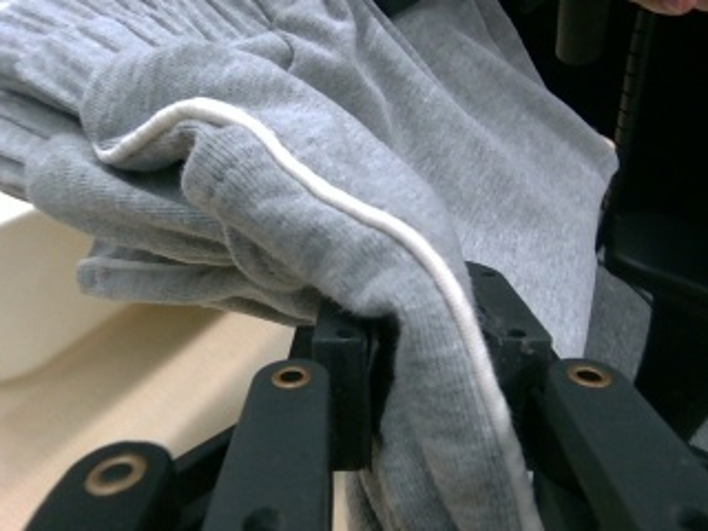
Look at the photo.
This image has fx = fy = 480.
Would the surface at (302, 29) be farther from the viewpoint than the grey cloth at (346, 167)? Yes
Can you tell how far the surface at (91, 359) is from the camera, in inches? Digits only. 9.8
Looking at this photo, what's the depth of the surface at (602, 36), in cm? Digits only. 25.3
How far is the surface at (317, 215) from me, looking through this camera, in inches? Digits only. 3.1
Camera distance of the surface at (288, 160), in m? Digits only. 0.082
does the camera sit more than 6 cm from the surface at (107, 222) Yes
